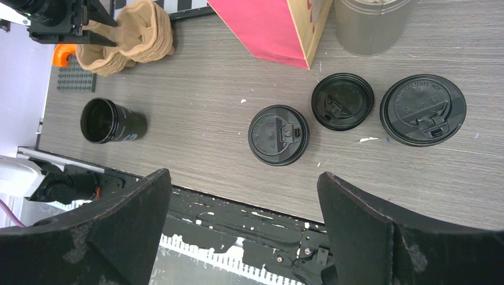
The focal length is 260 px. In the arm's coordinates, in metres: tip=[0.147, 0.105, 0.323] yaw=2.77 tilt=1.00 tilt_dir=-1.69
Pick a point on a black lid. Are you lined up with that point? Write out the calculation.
Black lid: at (422, 107)
Going straight down, the gripper lands at: (311, 169)
Offset right in the picture ≈ 0.145 m
Offset up in the picture ≈ 0.077 m
Picture right, in the arm's axes = (cos(yaw), sin(yaw)) = (cos(2.77), sin(2.77)) = (-0.932, 0.363)
Picture up, in the arm's axes = (-sin(yaw), cos(yaw)) = (-0.363, -0.932)
Move = offset right · picture right + offset up · picture up = 0.145 · (-0.932, 0.363) + 0.077 · (-0.363, -0.932) = (-0.163, -0.019) m
Target = tip + move = (0.147, 0.105) + (-0.163, -0.019) = (-0.016, 0.086) m
Length of the move = √((-0.163)² + (-0.019)²) = 0.164 m
Lined up (within 0.02 m)? 0.164 ≥ 0.02, so no
